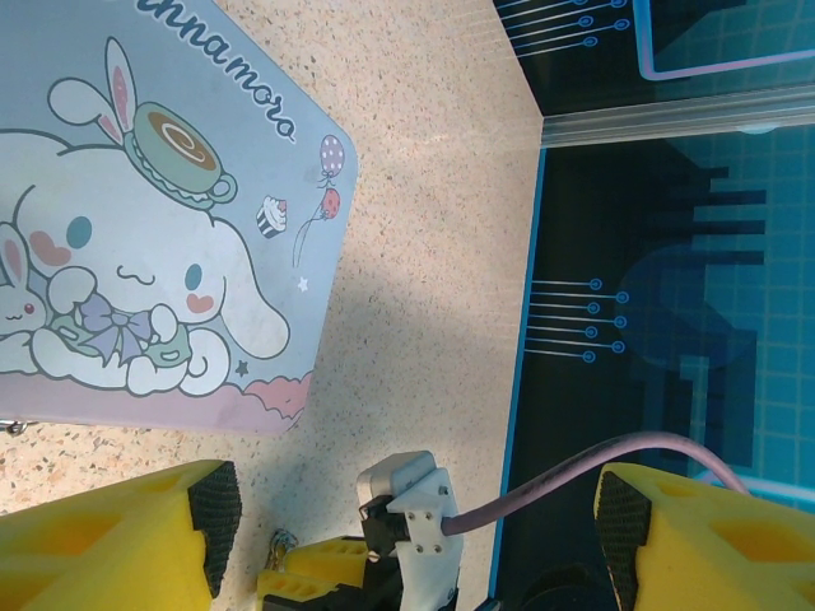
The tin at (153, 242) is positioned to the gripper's left.
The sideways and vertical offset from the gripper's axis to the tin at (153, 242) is 74 millimeters to the left and 25 millimeters up.
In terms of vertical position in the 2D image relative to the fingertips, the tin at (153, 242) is further up.
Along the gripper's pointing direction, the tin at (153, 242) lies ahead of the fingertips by 63 millimeters.
